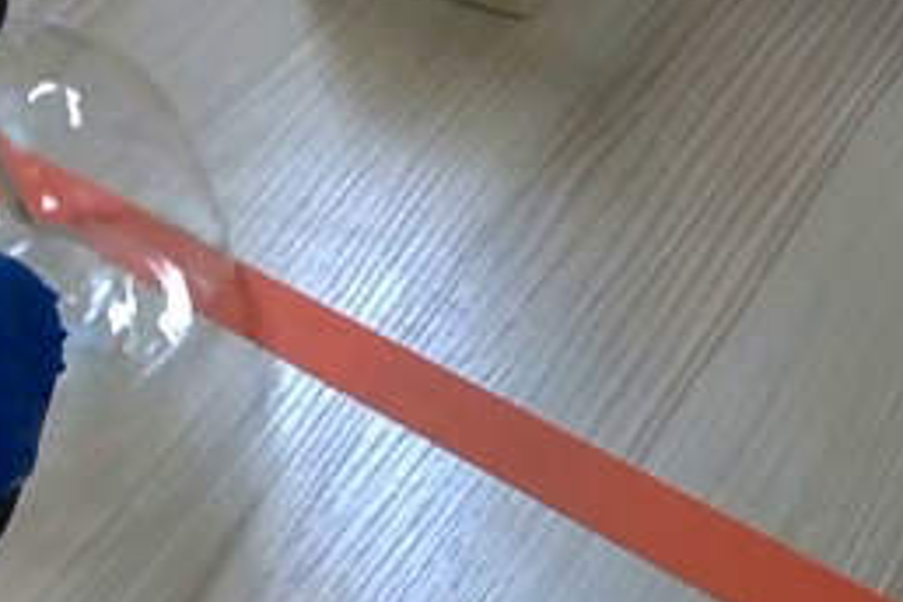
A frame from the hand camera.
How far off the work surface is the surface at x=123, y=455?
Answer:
0cm
